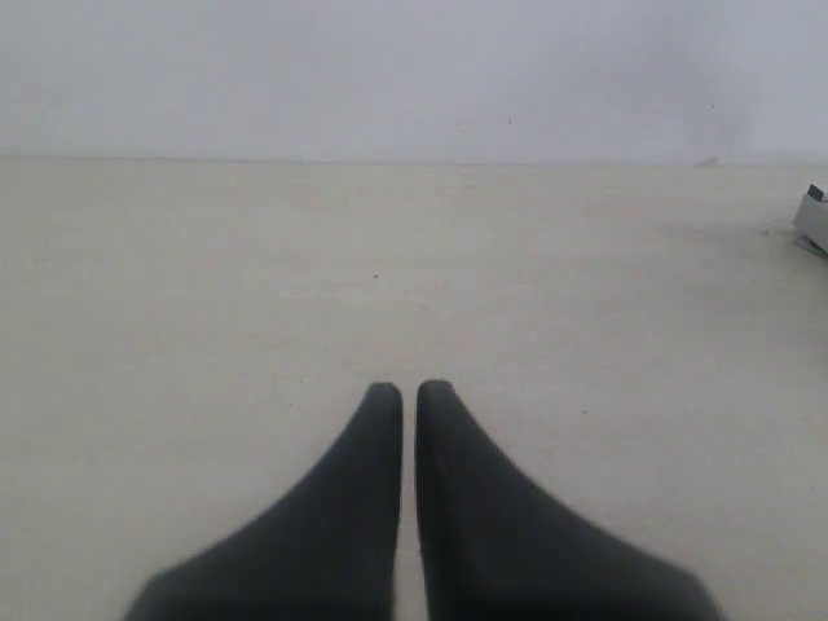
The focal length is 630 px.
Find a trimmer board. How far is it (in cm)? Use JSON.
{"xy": [817, 220], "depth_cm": 55.6}
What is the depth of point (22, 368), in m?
0.40
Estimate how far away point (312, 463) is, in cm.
34.5
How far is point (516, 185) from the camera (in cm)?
66.8
